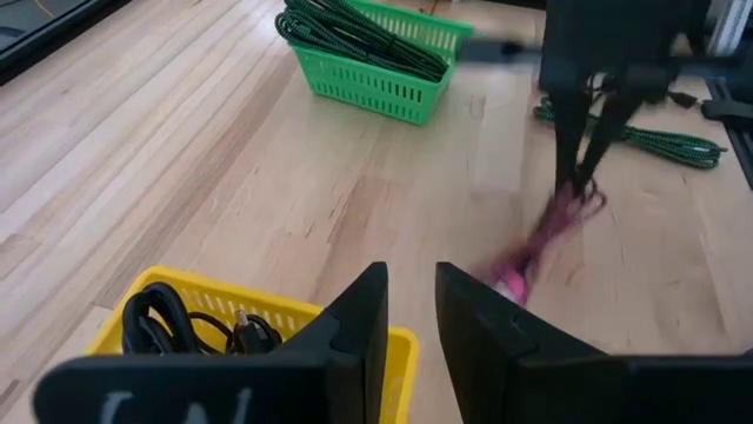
1. pointing at the yellow basket at (210, 296): required horizontal and vertical move
left: 102mm, down: 55mm
2. pointing at the green basket at (388, 92): required horizontal and vertical move
left: 3mm, up: 42mm
3. Measured only along the gripper's pointing direction, how far away from the fingertips is the yellow basket at (210, 296)?
80mm
4. By how much should the gripper move forward to bring its tips level with the green basket at (388, 92)?
270mm
